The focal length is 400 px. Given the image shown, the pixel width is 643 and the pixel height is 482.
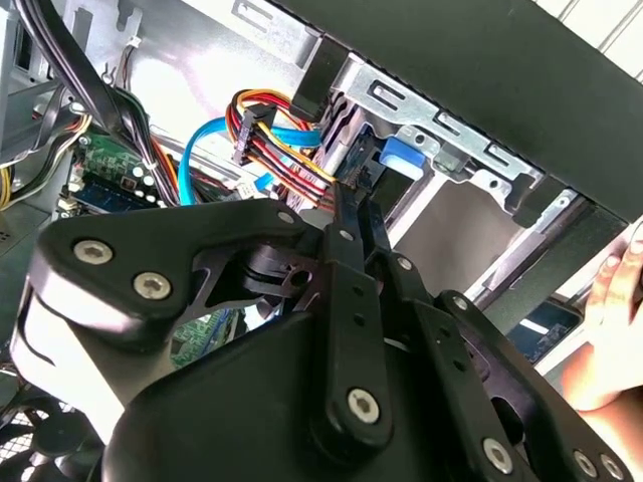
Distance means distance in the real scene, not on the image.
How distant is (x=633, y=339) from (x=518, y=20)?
371 millimetres

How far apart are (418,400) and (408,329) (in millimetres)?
20

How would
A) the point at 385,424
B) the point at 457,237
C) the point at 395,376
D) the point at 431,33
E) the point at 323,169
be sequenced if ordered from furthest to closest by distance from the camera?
the point at 457,237 > the point at 323,169 > the point at 431,33 > the point at 395,376 > the point at 385,424

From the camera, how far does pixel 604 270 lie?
370 mm

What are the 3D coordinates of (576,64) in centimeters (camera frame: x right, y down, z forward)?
(7.7, -5.2, 11.8)

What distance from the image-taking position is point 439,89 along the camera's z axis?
4.82 inches

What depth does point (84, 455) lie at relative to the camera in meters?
0.321

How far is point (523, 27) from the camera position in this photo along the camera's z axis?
0.113m

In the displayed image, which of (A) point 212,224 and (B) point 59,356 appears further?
(A) point 212,224

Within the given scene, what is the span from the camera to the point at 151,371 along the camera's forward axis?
0.070m

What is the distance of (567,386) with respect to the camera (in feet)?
1.451

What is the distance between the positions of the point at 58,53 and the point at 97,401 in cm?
15.4

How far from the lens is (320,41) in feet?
0.388

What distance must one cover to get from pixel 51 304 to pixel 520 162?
0.141 metres

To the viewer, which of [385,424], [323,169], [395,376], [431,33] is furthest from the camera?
[323,169]

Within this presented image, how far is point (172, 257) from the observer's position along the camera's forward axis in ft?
0.259

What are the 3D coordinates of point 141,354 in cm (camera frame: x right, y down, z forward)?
(-3.2, 2.1, 7.1)

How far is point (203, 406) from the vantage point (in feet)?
0.199

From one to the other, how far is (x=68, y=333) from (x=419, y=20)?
11.6cm

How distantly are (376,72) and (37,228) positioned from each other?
0.323 metres

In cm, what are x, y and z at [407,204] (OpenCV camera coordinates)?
(3.6, -1.4, 16.6)

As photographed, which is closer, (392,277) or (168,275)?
(168,275)

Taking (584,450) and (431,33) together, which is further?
(431,33)
